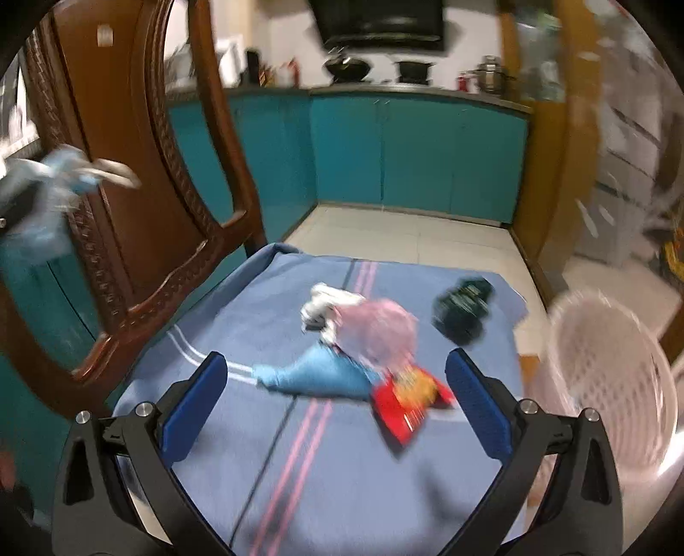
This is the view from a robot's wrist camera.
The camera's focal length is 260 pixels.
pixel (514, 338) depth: 27 cm
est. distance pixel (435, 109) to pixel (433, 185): 45 cm
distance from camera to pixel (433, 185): 139 cm
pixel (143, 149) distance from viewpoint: 20 cm
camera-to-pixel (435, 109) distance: 112 cm
